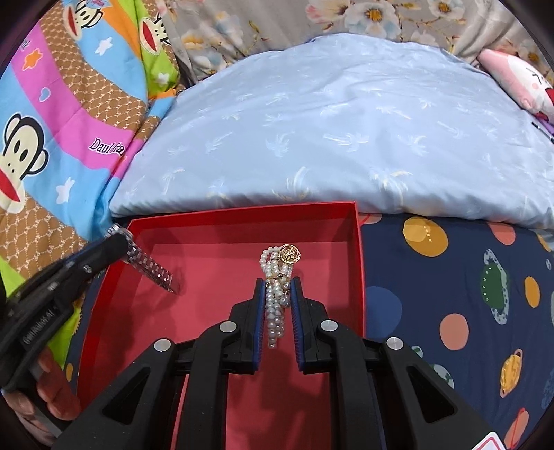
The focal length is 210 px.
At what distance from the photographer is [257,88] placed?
40.5 cm

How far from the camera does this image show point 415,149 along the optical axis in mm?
180

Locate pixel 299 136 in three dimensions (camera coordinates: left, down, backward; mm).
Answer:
(-25, -113, -234)

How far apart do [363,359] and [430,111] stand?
341mm

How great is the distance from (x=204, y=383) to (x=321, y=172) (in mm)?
183

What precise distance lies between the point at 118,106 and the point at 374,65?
2.188 ft

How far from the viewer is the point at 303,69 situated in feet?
1.47

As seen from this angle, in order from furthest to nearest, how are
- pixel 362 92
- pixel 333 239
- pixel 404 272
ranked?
pixel 362 92, pixel 333 239, pixel 404 272

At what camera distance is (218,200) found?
0.21 meters

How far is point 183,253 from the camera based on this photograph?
0.719ft

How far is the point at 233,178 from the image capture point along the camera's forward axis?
0.22 m

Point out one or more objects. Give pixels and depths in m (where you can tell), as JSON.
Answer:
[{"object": "dark blue bedsheet", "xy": [467, 311]}, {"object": "bright cartoon blanket", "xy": [58, 131]}, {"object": "open red box", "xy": [358, 262]}, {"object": "round gold charm", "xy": [289, 254], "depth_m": 0.135}]

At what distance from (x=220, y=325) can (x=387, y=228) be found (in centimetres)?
16.1

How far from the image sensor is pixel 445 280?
0.13 metres

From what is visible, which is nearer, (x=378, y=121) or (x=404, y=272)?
(x=404, y=272)

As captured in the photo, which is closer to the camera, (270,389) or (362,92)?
(270,389)

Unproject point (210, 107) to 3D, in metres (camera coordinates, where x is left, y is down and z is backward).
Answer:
(0.150, -0.276, -0.396)

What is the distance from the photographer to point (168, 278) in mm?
174
